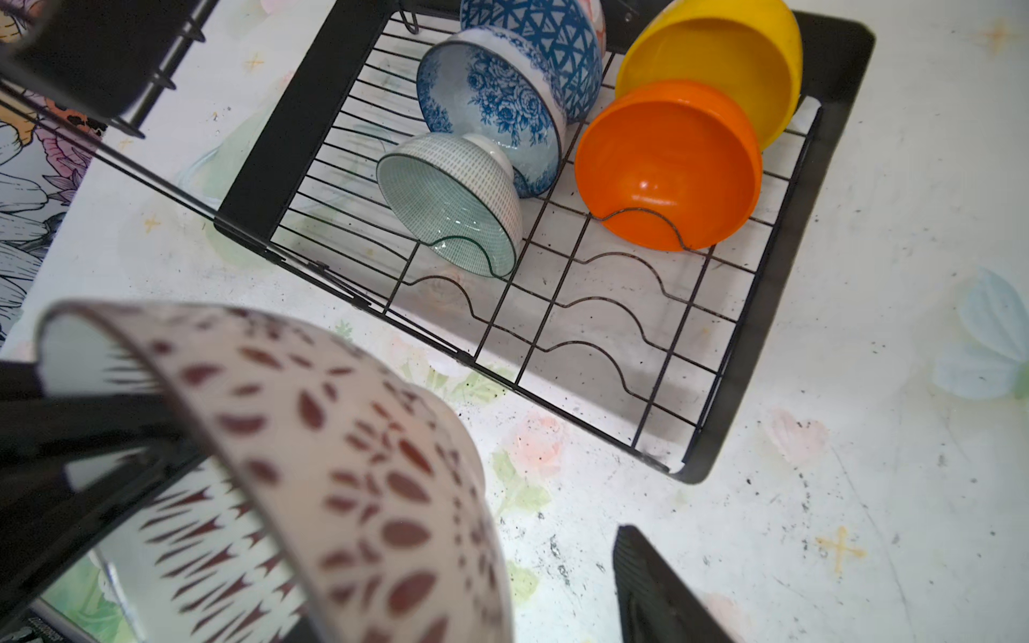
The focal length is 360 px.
Query: The glossy plain orange bowl at column 670, row 155 — how wide is it in reality?
A. 55 mm B. 109 mm C. 426 mm D. 215 mm
Result: B. 109 mm
Query: Work out which of the finely gridded mint green bowl at column 459, row 212 and the blue geometric bowl at column 552, row 23 is closer to the camera.
A. the blue geometric bowl B. the finely gridded mint green bowl
Result: A. the blue geometric bowl
Query: How far back from the lens is the plain yellow bowl at column 720, row 43?
A. 619 mm B. 365 mm C. 1050 mm D. 215 mm
Result: D. 215 mm
Query: Please compare the glossy plain orange bowl at column 670, row 155 and the white-and-blue floral bowl at column 487, row 81 and say which is nearer to the camera.
A. the glossy plain orange bowl B. the white-and-blue floral bowl
Result: A. the glossy plain orange bowl
